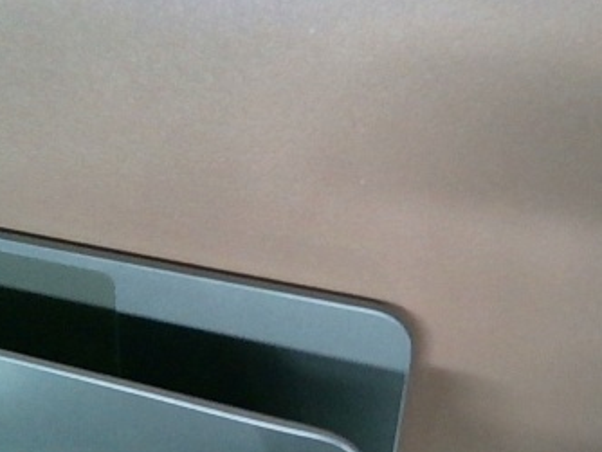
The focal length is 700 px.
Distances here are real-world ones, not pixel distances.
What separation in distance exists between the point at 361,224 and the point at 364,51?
41 mm

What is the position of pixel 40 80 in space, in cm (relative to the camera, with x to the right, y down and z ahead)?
(-6.9, -3.8, 19.1)

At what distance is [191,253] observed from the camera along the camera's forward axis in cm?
19.4

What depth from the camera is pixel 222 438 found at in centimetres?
14.9

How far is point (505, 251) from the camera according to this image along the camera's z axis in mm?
168

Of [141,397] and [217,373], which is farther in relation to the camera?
[217,373]

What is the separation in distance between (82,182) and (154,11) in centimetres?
5.2

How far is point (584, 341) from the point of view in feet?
0.552

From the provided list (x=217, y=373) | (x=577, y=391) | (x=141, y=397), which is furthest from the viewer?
(x=217, y=373)

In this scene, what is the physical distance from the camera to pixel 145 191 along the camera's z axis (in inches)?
7.57

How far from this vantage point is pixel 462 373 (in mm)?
181

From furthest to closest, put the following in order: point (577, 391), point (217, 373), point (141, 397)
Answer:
point (217, 373) → point (577, 391) → point (141, 397)

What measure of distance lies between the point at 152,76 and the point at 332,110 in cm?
4.8

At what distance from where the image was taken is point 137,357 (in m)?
0.203

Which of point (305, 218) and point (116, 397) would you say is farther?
point (305, 218)

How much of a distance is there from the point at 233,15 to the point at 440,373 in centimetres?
10.4

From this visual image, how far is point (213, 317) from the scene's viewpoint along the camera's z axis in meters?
0.190

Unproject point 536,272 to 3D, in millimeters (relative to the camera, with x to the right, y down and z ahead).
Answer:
(57, 11, 167)

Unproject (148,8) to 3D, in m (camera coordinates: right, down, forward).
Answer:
(-0.037, -0.052, 0.177)

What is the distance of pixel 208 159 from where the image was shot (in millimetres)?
184

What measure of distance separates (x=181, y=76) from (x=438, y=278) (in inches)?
3.22

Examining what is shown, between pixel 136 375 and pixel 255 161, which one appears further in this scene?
pixel 136 375

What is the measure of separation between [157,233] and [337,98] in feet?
0.209
